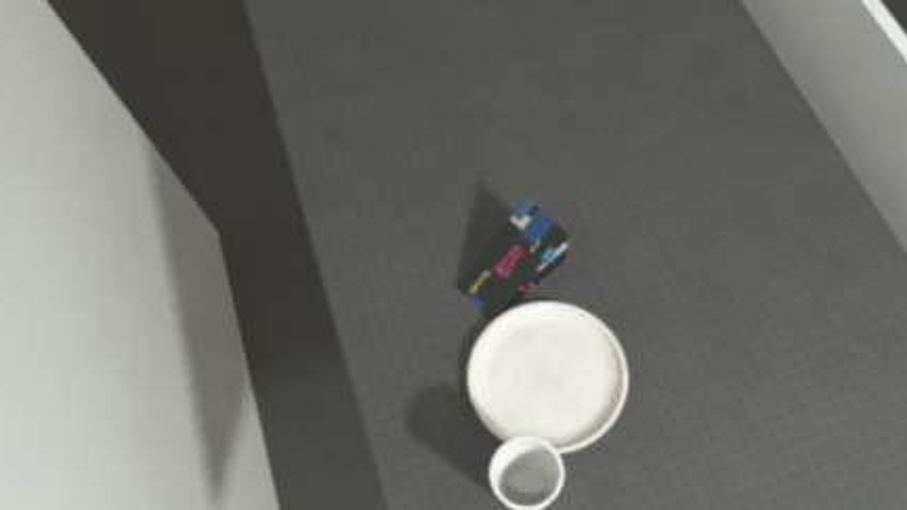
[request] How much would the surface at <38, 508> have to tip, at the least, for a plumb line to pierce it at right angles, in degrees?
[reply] about 90 deg
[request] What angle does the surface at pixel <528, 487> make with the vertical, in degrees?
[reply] about 90 deg
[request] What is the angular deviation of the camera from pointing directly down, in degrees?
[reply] about 29 deg
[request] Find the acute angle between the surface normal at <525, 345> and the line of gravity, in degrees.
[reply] about 0 deg
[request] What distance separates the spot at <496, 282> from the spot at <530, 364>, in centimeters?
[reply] about 10.1cm
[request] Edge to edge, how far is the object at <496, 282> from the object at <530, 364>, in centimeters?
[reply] about 0.7cm
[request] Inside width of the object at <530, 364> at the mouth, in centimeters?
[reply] about 16.3cm
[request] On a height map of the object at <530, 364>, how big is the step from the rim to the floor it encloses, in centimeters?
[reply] about 1.0cm
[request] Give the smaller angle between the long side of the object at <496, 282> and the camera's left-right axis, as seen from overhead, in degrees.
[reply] about 41 deg
